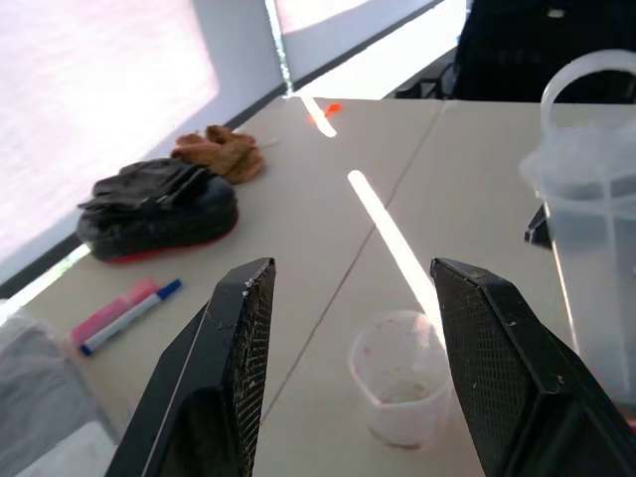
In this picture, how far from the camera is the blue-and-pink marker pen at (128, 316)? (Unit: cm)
Roughly 44.8 centimetres.

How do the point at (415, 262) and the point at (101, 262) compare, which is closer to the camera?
The point at (415, 262).

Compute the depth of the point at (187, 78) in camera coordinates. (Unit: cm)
Roughly 89.5 centimetres.

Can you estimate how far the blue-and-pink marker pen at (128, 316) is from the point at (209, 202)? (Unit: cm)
Roughly 17.7 centimetres.

